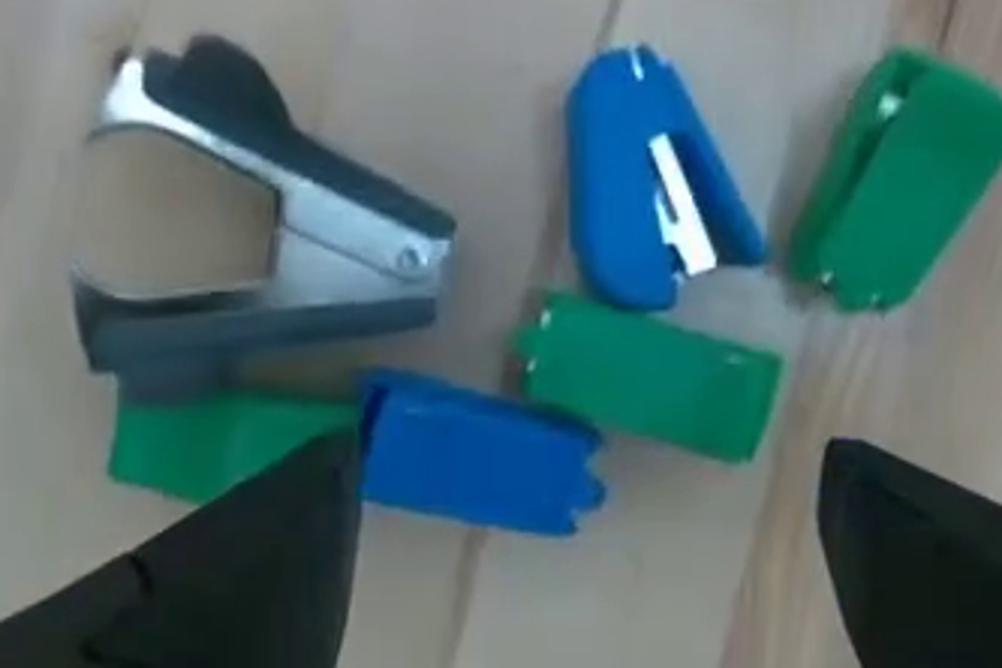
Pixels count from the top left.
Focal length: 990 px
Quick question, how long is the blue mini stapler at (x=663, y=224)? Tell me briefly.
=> close to 1.4 inches
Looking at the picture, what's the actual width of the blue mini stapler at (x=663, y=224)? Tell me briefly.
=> 0.9 inches wide.
